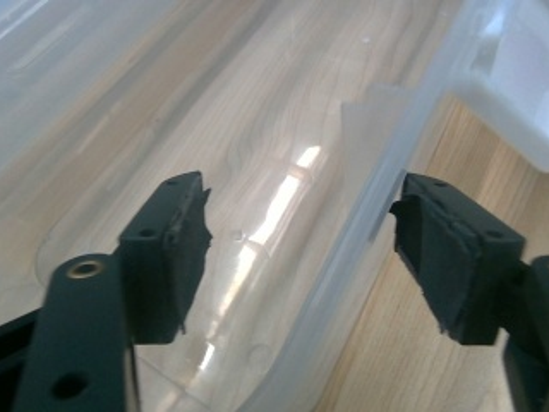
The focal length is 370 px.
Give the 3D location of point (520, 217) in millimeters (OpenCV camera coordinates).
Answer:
(113, 5, 170)

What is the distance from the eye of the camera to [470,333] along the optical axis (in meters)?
0.077

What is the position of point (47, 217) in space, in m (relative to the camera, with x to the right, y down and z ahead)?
(-0.138, 0.007, 0.225)

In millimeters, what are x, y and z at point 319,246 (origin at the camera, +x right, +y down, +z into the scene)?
(22, 20, 181)

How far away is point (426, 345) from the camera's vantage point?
0.150m

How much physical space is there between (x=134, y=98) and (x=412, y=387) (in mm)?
246

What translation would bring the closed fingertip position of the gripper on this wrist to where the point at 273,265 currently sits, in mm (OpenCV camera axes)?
(-10, 27, 69)

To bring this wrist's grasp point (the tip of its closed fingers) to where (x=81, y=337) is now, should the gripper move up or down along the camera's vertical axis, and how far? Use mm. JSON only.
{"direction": "down", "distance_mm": 18}

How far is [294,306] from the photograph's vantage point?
0.169 m

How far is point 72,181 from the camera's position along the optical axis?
237 millimetres

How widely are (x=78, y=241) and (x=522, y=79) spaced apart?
0.221m

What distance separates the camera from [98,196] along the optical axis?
225 millimetres

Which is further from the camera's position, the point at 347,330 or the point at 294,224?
the point at 294,224

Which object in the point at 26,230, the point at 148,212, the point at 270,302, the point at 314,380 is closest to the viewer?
the point at 148,212

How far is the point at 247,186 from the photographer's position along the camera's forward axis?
208 mm

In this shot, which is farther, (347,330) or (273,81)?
(273,81)

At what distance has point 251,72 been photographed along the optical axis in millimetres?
257

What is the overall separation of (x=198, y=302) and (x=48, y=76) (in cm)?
24.8

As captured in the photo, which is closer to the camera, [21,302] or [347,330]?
[347,330]

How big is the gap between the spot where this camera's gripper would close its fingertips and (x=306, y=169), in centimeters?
9.8

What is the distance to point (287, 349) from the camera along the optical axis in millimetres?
159

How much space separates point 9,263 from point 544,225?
27.9 centimetres

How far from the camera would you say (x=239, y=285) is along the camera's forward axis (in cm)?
17.9

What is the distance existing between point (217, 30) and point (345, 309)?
237mm

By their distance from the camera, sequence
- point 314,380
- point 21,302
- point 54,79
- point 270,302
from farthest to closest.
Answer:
point 54,79, point 21,302, point 270,302, point 314,380

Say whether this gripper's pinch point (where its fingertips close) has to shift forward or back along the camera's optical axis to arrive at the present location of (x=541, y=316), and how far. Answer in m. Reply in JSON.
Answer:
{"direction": "back", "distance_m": 0.050}

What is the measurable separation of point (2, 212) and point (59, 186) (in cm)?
3.9
